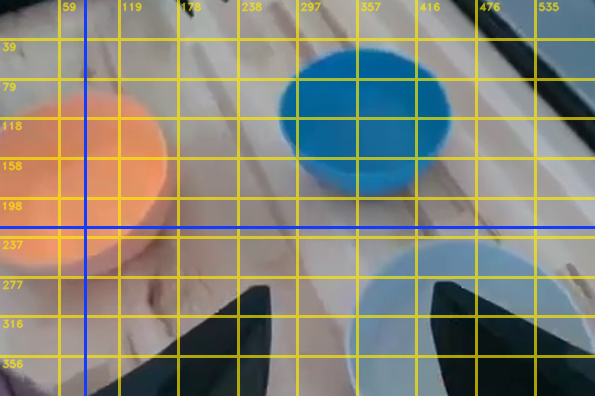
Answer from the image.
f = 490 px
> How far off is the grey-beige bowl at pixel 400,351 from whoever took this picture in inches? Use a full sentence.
Seen from the camera, the grey-beige bowl at pixel 400,351 lies at a depth of 15.6in.
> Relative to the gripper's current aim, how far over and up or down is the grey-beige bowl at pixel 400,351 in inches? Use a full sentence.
In the plane at right angles to the fingers, the tool must move to align with the grey-beige bowl at pixel 400,351 by 2.3in right and 7.1in down.
